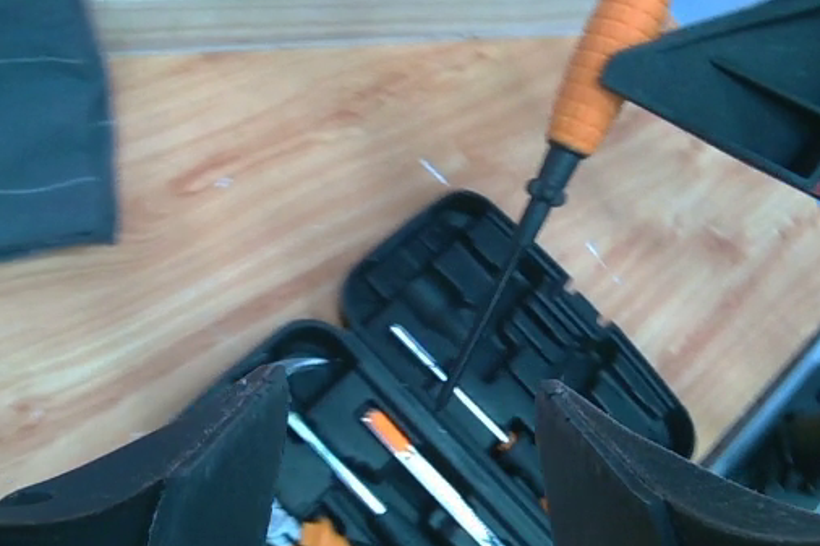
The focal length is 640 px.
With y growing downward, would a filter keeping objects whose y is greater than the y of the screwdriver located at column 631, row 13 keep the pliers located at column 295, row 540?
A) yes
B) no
A
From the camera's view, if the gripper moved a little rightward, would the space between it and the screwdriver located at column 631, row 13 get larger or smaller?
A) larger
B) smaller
B
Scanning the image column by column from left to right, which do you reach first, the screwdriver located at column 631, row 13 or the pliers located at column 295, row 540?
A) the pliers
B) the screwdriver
A
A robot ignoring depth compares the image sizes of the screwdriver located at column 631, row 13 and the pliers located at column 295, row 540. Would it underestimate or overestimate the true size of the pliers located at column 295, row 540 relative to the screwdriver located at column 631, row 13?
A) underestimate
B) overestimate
A
